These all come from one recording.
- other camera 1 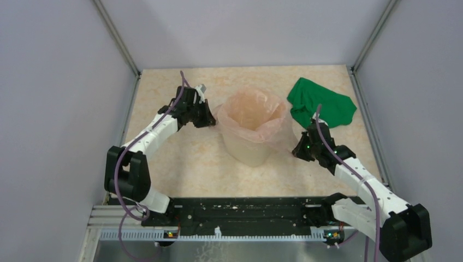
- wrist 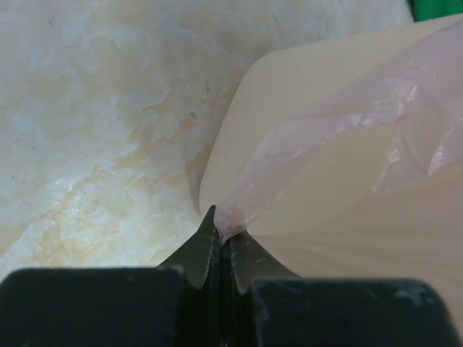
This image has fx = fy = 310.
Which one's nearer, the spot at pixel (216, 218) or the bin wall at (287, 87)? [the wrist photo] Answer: the spot at pixel (216, 218)
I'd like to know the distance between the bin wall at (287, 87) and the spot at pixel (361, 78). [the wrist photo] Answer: 5.4 centimetres
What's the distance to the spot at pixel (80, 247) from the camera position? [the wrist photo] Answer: 23.6 centimetres
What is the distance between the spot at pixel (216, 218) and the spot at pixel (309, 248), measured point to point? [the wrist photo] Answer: 13.2 centimetres
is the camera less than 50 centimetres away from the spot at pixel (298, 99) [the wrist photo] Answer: yep
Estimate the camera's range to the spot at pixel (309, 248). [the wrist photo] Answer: 23.9 centimetres
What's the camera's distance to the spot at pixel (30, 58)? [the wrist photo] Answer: 19.1 centimetres
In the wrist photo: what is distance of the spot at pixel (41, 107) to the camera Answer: 20.0 centimetres
